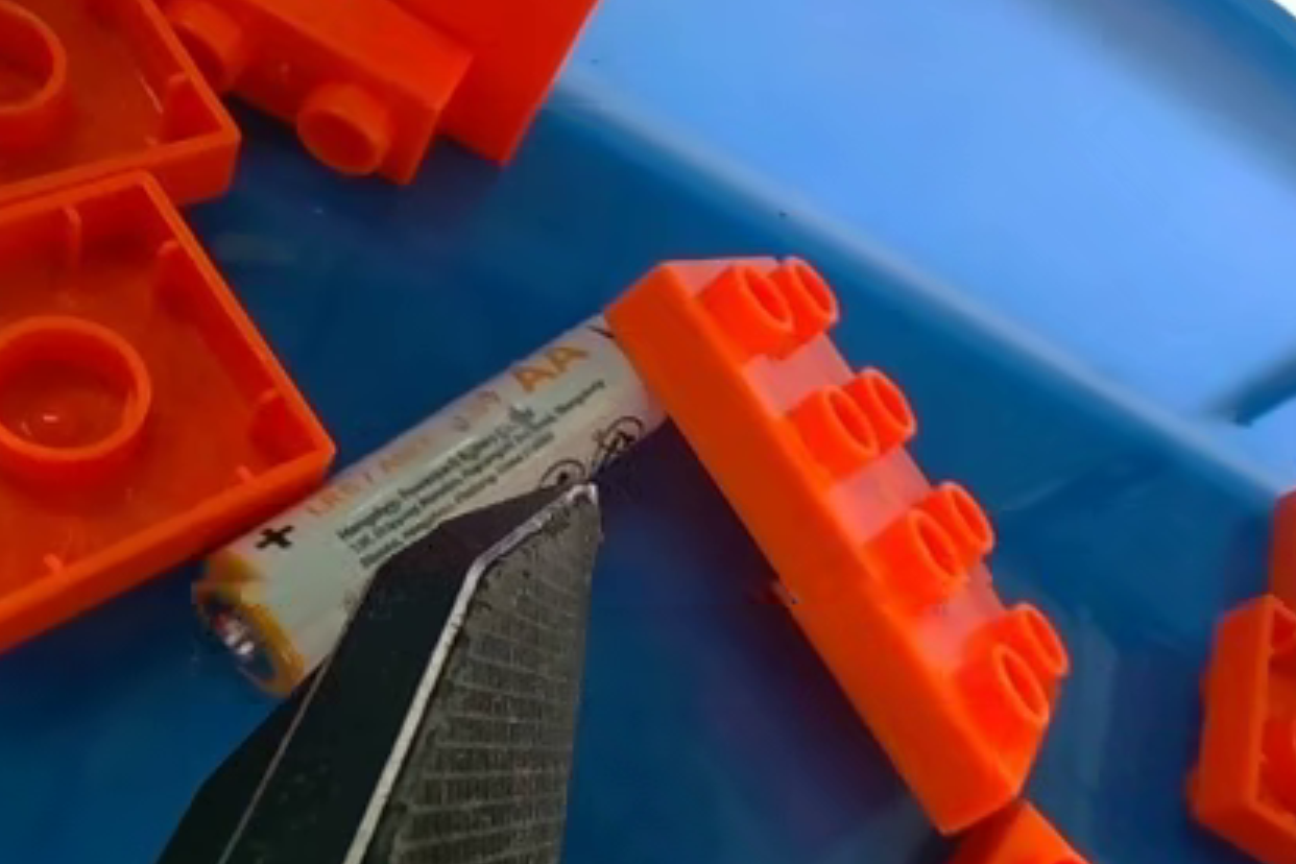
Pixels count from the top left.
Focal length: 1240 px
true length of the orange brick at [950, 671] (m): 0.063
